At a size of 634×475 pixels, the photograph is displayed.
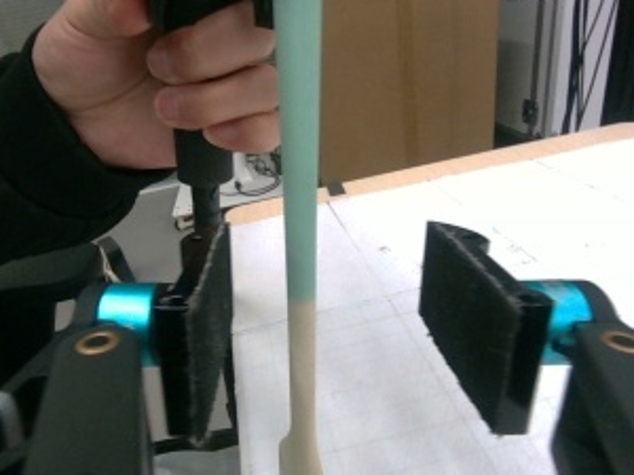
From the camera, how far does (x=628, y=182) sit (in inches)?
18.94

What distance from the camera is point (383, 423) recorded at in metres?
0.258

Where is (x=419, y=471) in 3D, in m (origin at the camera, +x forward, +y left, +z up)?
(0.230, -0.050, -0.116)

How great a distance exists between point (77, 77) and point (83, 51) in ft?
0.043

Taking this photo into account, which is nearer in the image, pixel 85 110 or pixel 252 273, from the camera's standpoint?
pixel 85 110

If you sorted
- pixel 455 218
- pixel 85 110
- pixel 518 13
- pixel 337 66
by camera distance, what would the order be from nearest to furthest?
pixel 85 110 < pixel 455 218 < pixel 337 66 < pixel 518 13

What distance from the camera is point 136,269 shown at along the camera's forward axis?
1726 millimetres

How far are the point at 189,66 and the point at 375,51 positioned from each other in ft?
5.647

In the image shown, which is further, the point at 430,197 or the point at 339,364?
the point at 430,197

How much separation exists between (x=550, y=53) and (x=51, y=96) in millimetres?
2157

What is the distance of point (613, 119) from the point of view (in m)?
1.341

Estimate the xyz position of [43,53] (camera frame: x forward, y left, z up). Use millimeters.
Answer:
(185, 115, 78)

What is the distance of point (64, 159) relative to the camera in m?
0.215

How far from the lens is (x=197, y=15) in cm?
17.0

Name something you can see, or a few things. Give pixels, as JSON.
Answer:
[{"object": "slim stick", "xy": [299, 148]}]

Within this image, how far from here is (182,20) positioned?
0.565 ft

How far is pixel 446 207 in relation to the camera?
486 mm

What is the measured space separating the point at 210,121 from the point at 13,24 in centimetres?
202.8
